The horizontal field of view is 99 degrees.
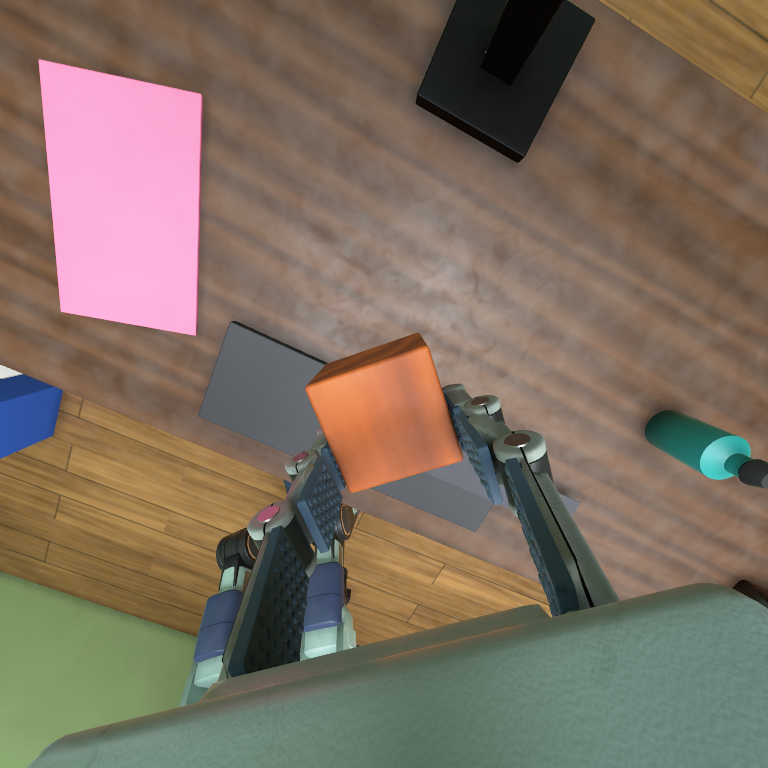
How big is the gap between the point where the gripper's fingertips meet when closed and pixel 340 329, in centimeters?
30.6

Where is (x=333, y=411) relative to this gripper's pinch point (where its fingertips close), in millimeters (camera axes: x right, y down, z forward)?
(-30, -16, -16)

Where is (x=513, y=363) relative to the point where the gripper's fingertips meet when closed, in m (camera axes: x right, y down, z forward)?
(0.177, -0.058, 0.293)

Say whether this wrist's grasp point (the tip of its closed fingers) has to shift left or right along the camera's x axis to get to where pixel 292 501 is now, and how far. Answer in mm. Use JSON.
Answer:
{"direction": "left", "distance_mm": 41}

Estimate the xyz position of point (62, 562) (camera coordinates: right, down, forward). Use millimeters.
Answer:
(-1462, 812, 1479)

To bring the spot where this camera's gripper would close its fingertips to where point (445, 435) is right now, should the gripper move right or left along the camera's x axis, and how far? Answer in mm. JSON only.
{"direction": "right", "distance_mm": 23}

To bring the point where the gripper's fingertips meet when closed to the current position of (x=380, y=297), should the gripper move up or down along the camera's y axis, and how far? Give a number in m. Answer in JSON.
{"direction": "up", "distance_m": 0.145}

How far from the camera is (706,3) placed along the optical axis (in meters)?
0.931

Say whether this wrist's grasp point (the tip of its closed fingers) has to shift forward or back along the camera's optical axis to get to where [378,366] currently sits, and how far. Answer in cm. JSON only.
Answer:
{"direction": "back", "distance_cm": 2.3}

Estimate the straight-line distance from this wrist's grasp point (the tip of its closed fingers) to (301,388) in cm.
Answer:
31.2

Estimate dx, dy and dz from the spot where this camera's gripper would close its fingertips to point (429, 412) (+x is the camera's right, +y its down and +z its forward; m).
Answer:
(0.015, -0.015, -0.017)

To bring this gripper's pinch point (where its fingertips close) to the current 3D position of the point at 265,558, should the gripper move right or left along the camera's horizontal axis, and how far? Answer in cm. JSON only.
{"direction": "left", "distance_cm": 4.0}

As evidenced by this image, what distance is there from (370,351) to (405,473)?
2.68 inches

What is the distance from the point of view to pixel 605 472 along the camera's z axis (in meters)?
0.508

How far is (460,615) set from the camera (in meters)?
1.561

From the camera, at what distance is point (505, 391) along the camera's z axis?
47.2 centimetres

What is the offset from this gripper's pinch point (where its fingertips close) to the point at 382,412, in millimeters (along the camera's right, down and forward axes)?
(-7, -15, -17)

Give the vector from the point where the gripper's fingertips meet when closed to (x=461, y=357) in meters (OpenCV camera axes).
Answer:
(0.103, -0.066, 0.291)

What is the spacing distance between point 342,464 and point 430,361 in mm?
66

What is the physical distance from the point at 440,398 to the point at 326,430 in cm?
5.6
